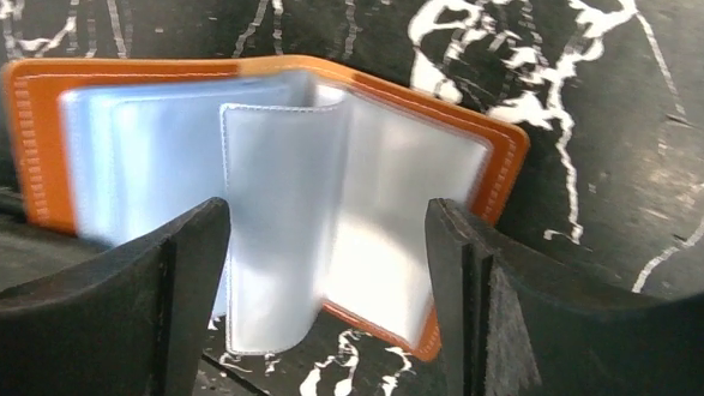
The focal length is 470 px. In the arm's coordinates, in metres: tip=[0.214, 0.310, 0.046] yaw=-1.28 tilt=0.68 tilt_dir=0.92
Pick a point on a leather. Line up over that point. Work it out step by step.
Leather: at (35, 82)
Going straight down, the gripper lands at: (350, 184)
Gap right in the picture ≈ -0.057 m
Gap up in the picture ≈ 0.043 m
Picture right, in the arm's axes = (cos(yaw), sin(yaw)) = (cos(-1.28), sin(-1.28)) = (0.287, -0.958)
Picture up, in the arm's axes = (-sin(yaw), cos(yaw)) = (0.958, 0.287)
Move = gap right × picture right + gap up × picture up = -0.057 × (0.287, -0.958) + 0.043 × (0.958, 0.287) = (0.025, 0.067) m
New position = tip + move = (0.214, 0.310) + (0.025, 0.067) = (0.239, 0.377) m
Distance to move = √(0.025² + 0.067²) = 0.072 m
Lined up before the move (within 0.02 m)? 0.072 ≥ 0.02, so no
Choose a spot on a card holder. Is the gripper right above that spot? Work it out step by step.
Card holder: at (411, 148)
Going straight down, the gripper lands at: (350, 184)
Gap right in the picture ≈ 0.020 m
Gap up in the picture ≈ 0.016 m
Picture right, in the arm's axes = (cos(yaw), sin(yaw)) = (cos(-1.28), sin(-1.28)) = (0.287, -0.958)
Picture up, in the arm's axes = (-sin(yaw), cos(yaw)) = (0.958, 0.287)
Move = gap right × picture right + gap up × picture up = 0.020 × (0.287, -0.958) + 0.016 × (0.958, 0.287) = (0.021, -0.015) m
New position = tip + move = (0.214, 0.310) + (0.021, -0.015) = (0.235, 0.295) m
Distance to move = √(0.021² + (-0.015)²) = 0.026 m
Lined up (within 0.02 m)? 0.026 ≥ 0.02, so no
